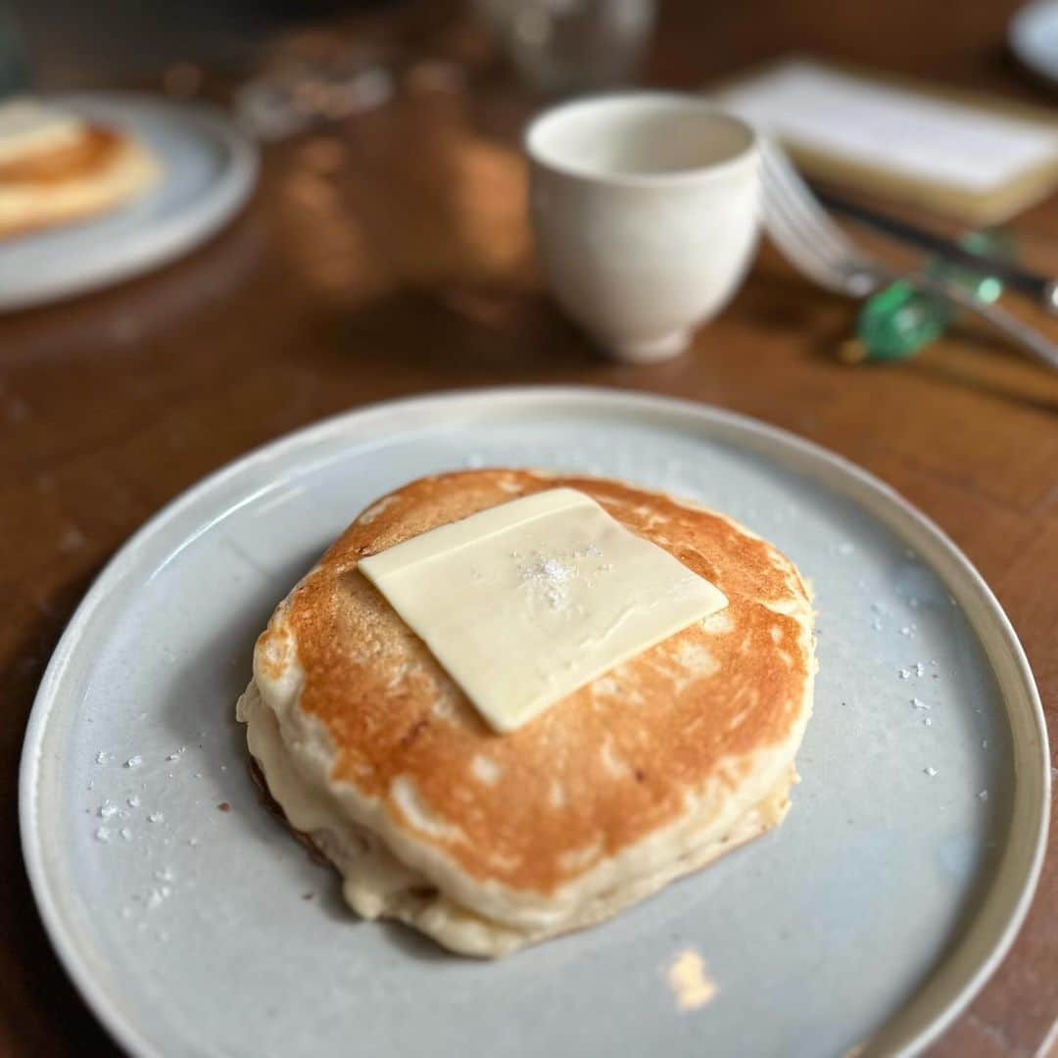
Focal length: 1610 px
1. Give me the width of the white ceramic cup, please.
approximately 7.2 cm
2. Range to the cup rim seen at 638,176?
approximately 51.3 cm
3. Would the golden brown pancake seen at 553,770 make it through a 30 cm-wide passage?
yep
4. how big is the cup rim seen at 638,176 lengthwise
approximately 7.6 cm
